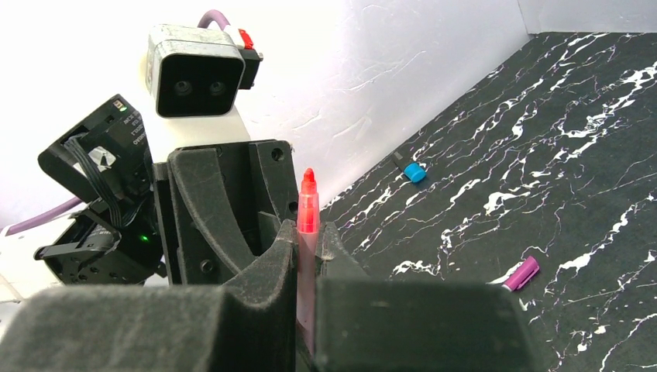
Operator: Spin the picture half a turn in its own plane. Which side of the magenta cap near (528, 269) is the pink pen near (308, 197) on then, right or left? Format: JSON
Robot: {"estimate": "right"}
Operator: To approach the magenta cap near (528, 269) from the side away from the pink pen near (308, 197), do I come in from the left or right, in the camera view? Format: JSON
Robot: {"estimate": "right"}
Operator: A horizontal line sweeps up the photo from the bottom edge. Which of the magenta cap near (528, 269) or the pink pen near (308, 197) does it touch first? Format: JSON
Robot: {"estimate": "the magenta cap"}
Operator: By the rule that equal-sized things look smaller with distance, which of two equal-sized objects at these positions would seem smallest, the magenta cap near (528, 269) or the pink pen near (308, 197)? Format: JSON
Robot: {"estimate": "the magenta cap"}
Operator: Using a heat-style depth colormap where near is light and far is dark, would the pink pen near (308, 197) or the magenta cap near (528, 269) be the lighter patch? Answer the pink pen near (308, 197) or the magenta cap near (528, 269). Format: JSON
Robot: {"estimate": "the pink pen"}
